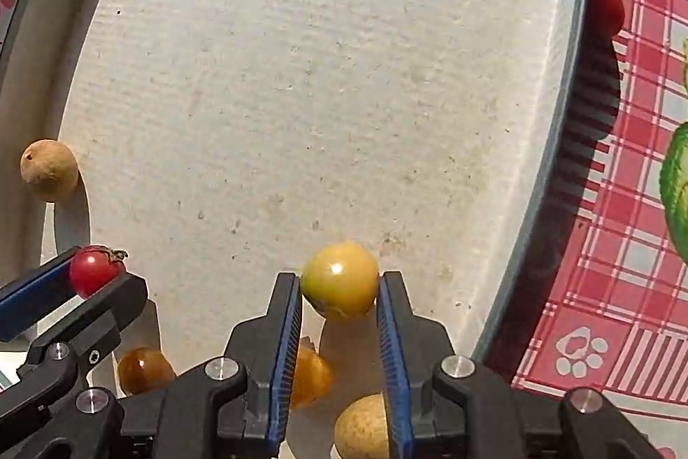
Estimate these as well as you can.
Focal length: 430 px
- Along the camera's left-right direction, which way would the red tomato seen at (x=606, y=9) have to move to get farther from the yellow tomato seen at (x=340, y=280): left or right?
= right
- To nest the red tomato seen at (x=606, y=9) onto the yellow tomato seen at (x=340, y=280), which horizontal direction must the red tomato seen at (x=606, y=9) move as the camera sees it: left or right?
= left
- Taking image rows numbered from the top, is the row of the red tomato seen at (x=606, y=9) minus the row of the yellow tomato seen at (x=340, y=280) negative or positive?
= negative
